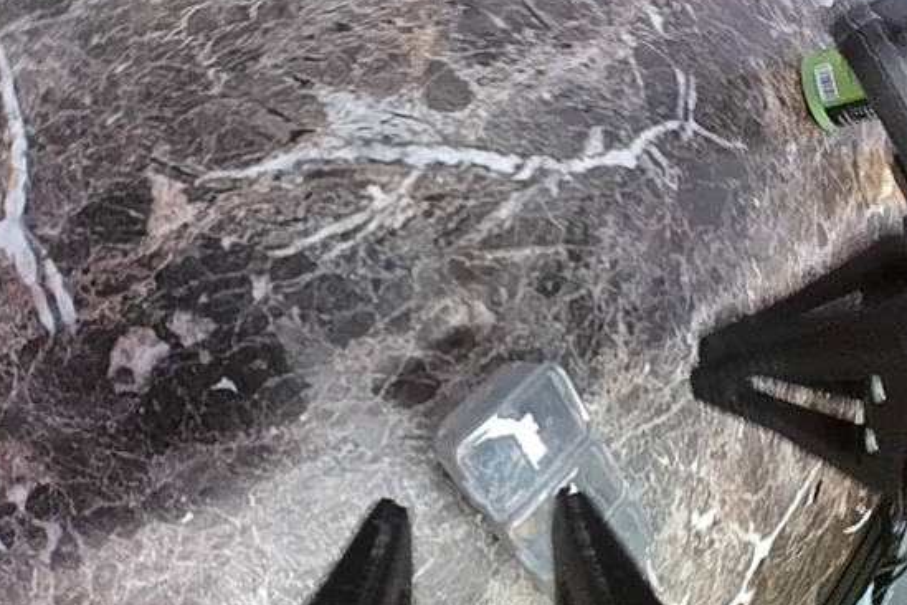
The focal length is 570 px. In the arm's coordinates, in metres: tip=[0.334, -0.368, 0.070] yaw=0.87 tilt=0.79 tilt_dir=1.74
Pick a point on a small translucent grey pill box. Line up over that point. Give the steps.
Small translucent grey pill box: at (514, 443)
Going straight down, the gripper lands at: (367, 455)
Gap right in the picture ~ 0.032 m
Gap up in the picture ~ 0.004 m
Picture right, in the arm's axes = (cos(yaw), sin(yaw)) = (cos(0.87), sin(0.87)) = (0.645, 0.764)
Picture up, in the arm's axes = (-sin(yaw), cos(yaw)) = (-0.764, 0.645)
Move = gap right * picture right + gap up * picture up = 0.032 * (0.645, 0.764) + 0.004 * (-0.764, 0.645) = (0.018, 0.027) m
Goal = tip + move = (0.334, -0.368) + (0.018, 0.027) = (0.352, -0.341) m
Length of the move = sqrt(0.018**2 + 0.027**2) = 0.032 m
Lined up before moving (within 0.02 m)? 0.032 >= 0.02, so no
